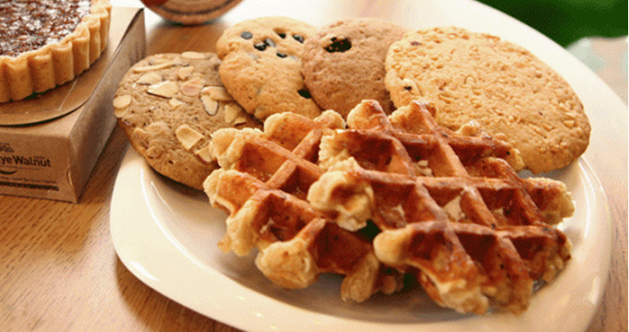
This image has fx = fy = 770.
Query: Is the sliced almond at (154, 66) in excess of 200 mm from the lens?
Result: yes
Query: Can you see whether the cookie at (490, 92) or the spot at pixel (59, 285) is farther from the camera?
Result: the cookie at (490, 92)
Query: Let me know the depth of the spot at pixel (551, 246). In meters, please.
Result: approx. 0.264 m
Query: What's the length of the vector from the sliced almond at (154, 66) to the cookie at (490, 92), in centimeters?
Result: approx. 14.9 cm
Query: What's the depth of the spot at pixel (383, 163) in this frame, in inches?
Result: approx. 10.8 in
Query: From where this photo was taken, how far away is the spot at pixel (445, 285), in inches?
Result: approx. 9.4 in
